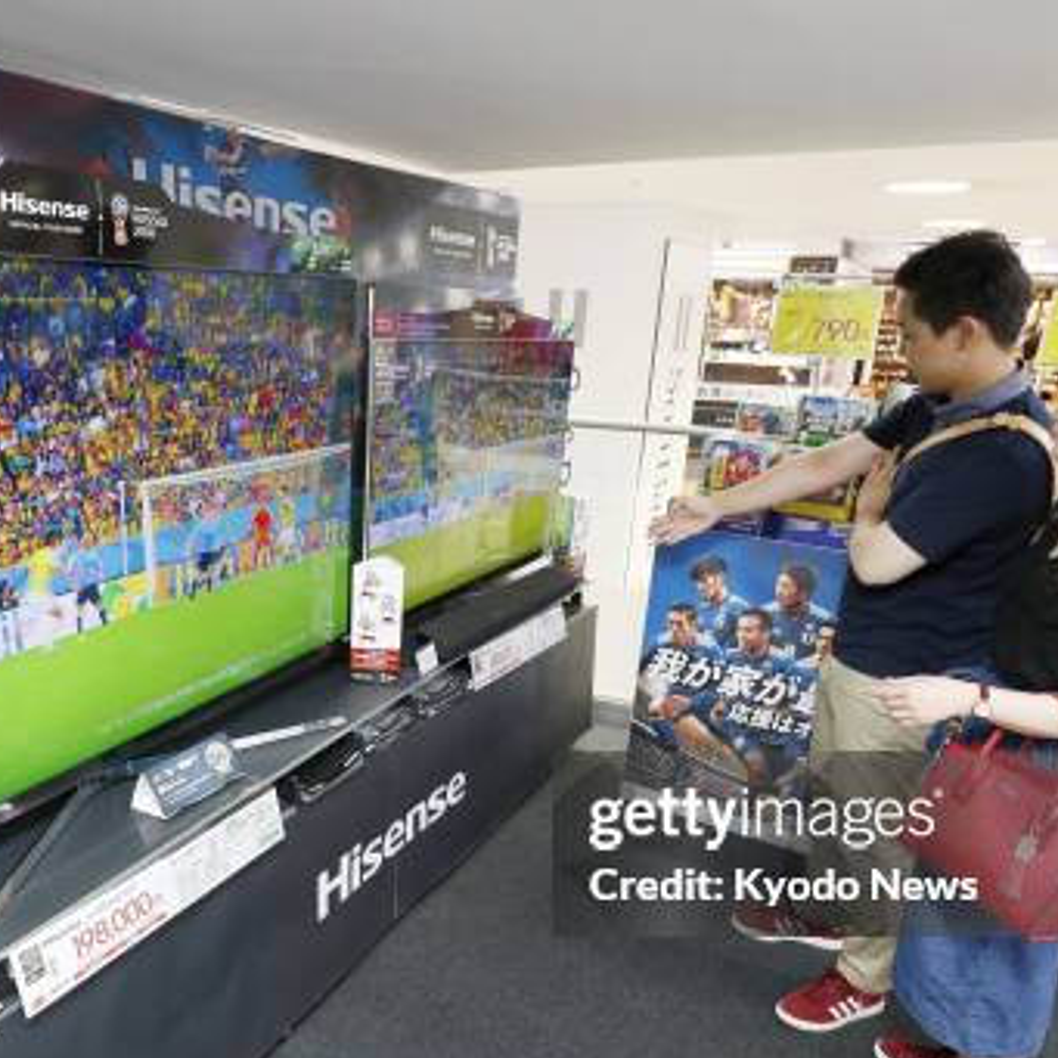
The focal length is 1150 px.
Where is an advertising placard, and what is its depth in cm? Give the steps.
Location: (733, 662)
Endpoints: (696, 786), (767, 541)
Size in the image = sqrt((767 - 696)^2 + (786 - 541)^2) = 255 px
Physical size ≈ 63.7 cm
Distance from the camera = focal length * physical size / size in the image = 1150 * 63.7 / 255 = 287.3 cm
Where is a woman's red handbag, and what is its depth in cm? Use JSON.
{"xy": [1022, 829], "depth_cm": 171.5}
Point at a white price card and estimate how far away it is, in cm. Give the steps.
Location: (138, 907)
Endpoints: (20, 988), (280, 808)
Size in the image = sqrt((280 - 20)^2 + (988 - 808)^2) = 316 px
Physical size ≈ 46.9 cm
Distance from the camera = focal length * physical size / size in the image = 1150 * 46.9 / 316 = 170.7 cm
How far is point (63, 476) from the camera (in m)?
1.711
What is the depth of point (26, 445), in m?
1.643
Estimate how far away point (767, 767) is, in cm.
289.9
